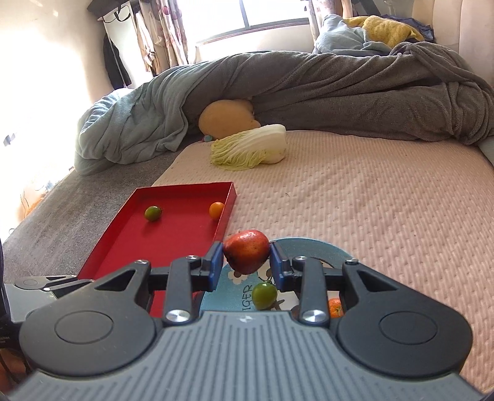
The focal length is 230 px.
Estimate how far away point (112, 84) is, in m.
2.054
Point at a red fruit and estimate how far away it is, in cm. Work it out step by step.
Position in the image: (246, 250)
Edges: (226, 260), (269, 242)
Size in the image = √((269 − 226)² + (260 − 242)²) = 47 px
Real size ≈ 2.8 cm
Distance from the camera = focal length × real size / size in the image = 230 × 2.8 / 47 = 13.7 cm
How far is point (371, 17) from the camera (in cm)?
67.1
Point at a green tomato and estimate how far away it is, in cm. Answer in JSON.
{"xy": [265, 293], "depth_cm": 25.3}
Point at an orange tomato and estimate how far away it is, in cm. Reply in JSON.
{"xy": [216, 208], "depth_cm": 39.9}
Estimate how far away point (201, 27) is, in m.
2.044
